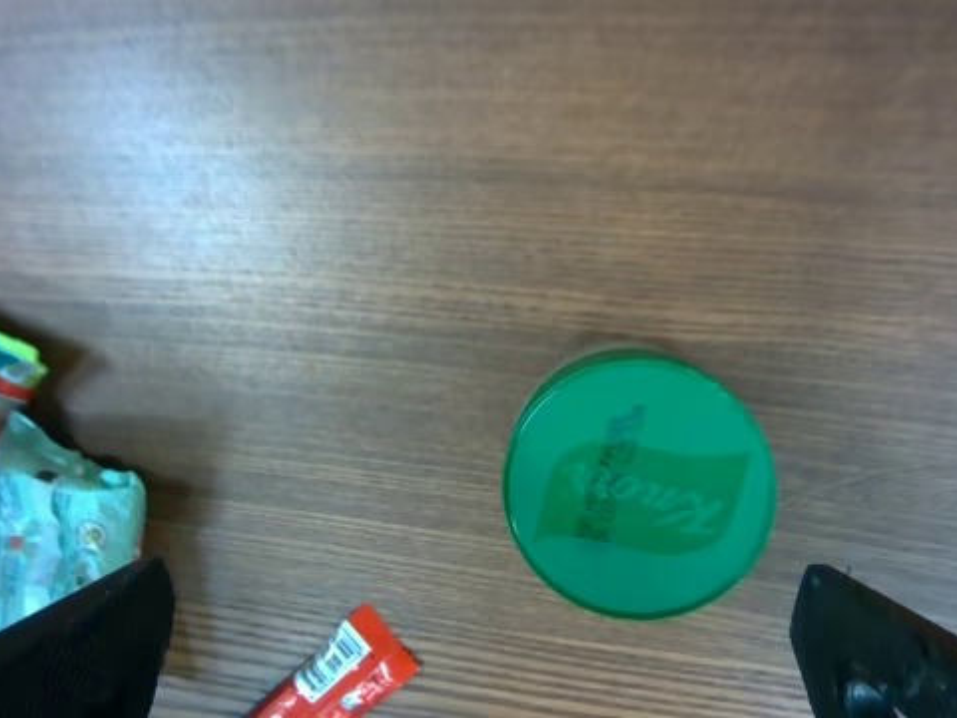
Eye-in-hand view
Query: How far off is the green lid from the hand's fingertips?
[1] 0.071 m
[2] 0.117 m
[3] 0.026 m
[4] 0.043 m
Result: 1
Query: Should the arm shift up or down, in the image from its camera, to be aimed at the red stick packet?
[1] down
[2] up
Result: 1
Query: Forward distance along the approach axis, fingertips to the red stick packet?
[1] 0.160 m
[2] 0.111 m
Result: 2
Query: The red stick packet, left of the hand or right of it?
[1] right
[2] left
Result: 2
